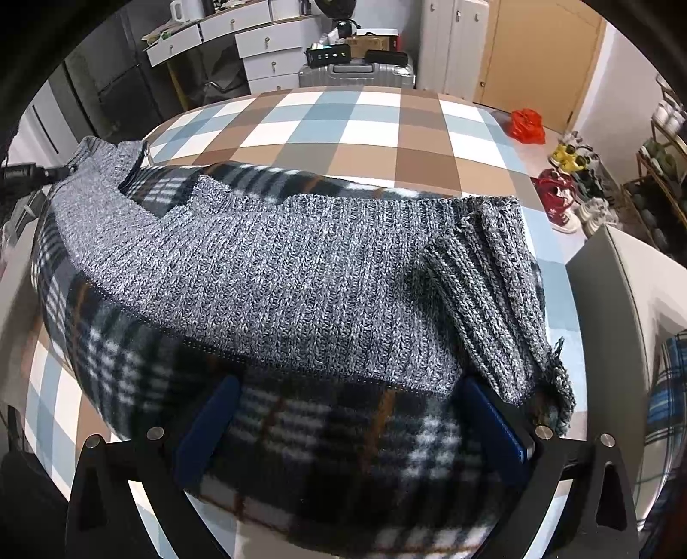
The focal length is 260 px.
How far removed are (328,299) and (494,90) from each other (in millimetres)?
1975

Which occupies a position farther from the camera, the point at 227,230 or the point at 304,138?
the point at 304,138

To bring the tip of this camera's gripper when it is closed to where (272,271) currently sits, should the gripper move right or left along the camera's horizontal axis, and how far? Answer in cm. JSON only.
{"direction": "left", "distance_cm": 3.9}

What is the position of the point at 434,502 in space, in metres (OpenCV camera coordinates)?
(0.036, 0.085, 0.082)

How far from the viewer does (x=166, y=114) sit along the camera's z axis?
1.105m

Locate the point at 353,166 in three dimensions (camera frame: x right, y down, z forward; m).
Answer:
(0.005, -0.134, 0.250)

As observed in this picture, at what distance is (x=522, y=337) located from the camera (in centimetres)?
10.1

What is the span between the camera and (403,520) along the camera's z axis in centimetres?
7.8

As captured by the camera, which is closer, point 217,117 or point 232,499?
point 232,499

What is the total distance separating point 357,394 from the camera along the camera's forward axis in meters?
0.106

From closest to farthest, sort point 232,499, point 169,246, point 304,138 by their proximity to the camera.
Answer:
1. point 232,499
2. point 169,246
3. point 304,138

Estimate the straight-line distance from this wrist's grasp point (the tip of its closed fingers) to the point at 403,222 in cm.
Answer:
8.7

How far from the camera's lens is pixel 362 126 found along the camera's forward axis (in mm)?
293

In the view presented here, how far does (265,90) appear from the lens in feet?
3.493

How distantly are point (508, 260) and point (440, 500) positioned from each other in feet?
0.352

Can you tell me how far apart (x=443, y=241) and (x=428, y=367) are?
0.056m

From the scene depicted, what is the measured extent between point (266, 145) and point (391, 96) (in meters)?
0.234

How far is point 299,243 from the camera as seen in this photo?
5.47 inches

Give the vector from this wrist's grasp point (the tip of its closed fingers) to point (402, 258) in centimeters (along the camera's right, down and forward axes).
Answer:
(2.7, -5.7, 0.6)

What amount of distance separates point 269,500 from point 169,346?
0.284 feet

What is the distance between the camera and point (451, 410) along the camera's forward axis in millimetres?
102

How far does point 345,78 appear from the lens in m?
0.812

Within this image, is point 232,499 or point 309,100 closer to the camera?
point 232,499

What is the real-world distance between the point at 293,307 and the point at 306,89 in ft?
1.541

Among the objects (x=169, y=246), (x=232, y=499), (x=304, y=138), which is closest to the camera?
(x=232, y=499)

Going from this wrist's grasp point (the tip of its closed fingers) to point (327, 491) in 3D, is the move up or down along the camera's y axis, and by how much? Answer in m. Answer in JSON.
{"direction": "down", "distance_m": 0.042}

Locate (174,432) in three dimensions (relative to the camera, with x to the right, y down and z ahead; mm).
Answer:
(-53, 41, 60)
